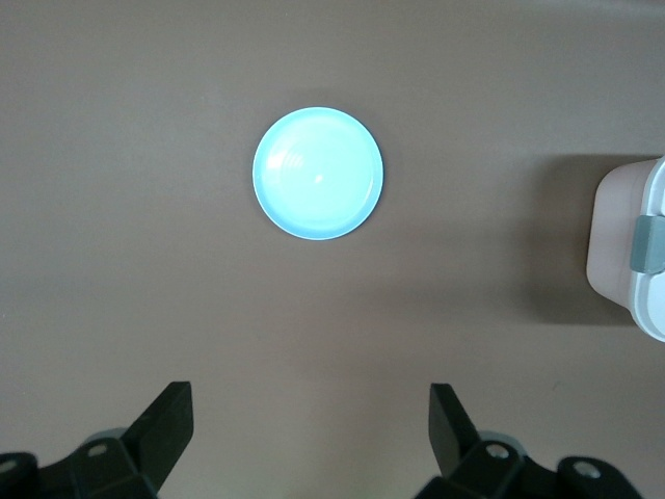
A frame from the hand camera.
Is the blue plate more than 360 mm wide, edge to edge?
No.

What distance separates the blue plate @ (319, 172) from the box @ (633, 246)?
403 mm.

